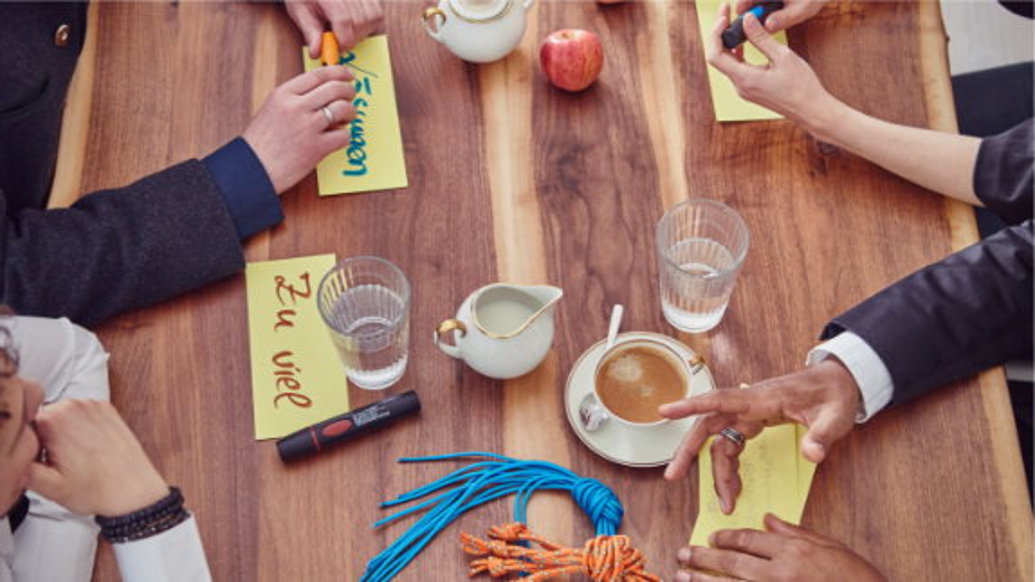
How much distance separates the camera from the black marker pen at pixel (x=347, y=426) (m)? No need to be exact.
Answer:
Roughly 0.93 m.
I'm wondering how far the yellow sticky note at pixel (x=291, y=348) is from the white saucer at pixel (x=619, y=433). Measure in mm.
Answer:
Roughly 346 mm.
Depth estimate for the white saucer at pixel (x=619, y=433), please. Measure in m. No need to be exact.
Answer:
Roughly 0.93 m.
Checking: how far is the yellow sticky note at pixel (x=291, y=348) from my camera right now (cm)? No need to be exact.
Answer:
Roughly 98 cm.
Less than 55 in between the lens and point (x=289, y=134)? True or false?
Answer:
True.
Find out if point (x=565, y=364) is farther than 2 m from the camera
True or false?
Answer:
False.
